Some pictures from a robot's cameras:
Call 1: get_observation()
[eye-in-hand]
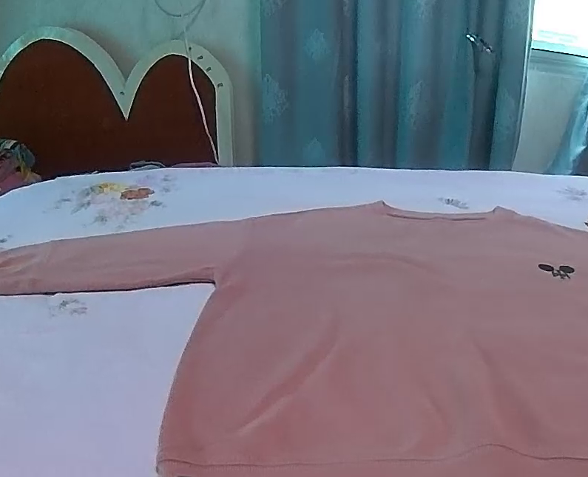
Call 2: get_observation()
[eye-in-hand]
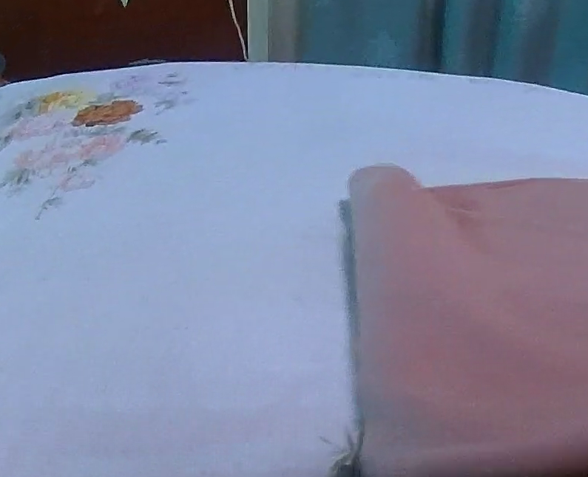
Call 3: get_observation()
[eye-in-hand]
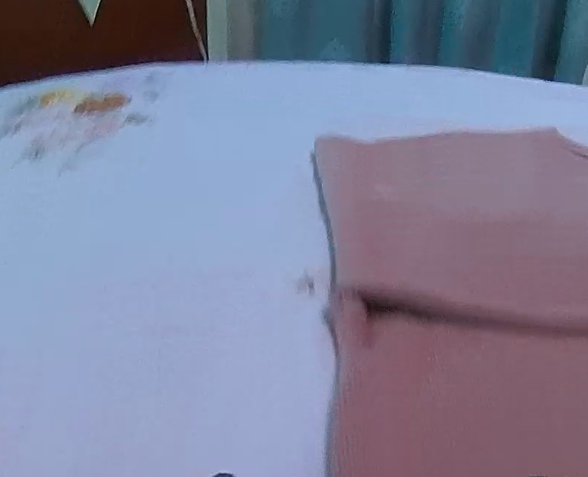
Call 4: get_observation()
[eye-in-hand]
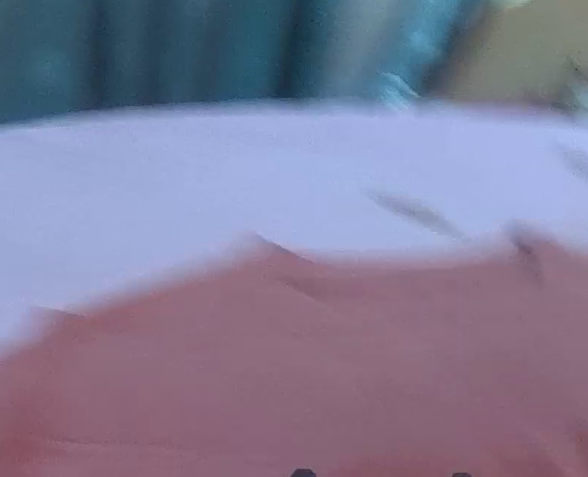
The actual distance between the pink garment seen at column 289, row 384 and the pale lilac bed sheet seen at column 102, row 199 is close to 7.3 inches.
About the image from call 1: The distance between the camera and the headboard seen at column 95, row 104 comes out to 74.6 inches.
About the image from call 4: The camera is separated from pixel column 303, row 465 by 7.3 inches.
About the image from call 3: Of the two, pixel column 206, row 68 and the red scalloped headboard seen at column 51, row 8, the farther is the red scalloped headboard seen at column 51, row 8.
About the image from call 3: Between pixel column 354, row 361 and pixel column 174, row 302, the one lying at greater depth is pixel column 174, row 302.
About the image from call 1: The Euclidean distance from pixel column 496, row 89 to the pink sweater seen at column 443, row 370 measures 55.4 inches.
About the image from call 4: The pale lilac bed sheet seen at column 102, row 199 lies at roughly 13.2 inches from the camera.
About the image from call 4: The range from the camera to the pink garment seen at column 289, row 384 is 8.7 inches.
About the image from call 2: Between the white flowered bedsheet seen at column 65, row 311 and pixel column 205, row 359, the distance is 2.9 inches.
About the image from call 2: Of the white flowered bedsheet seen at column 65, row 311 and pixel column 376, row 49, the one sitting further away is pixel column 376, row 49.
